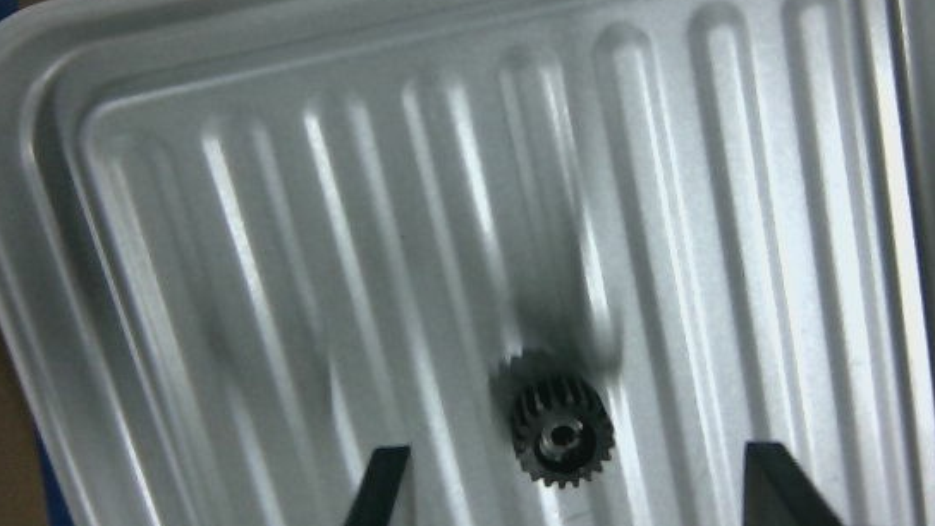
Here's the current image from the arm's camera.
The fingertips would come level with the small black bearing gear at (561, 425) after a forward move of 0.014 meters.
